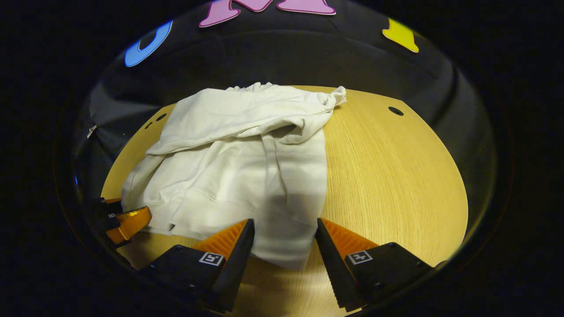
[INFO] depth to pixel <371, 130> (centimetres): 26.7
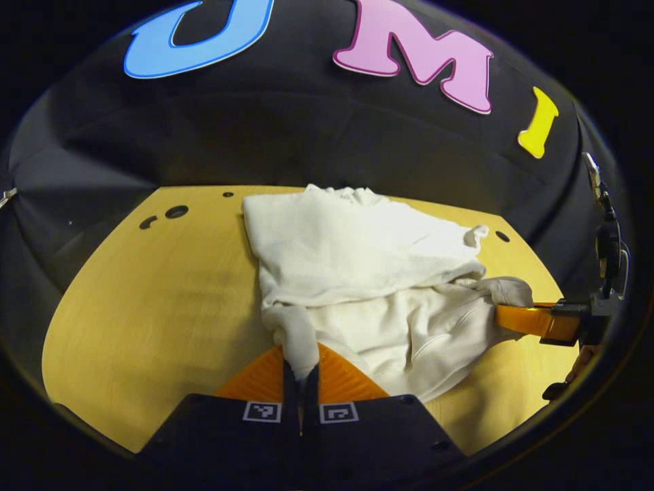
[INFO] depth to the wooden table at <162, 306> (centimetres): 19.6
